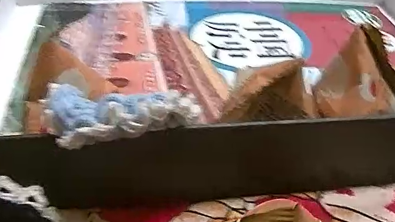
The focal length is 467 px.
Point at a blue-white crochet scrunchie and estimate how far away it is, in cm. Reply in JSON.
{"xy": [116, 115], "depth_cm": 15.4}
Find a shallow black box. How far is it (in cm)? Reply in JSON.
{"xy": [235, 162], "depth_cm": 18.3}
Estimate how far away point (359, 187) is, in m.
0.21
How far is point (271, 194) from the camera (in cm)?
19.8
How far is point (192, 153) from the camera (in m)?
0.18
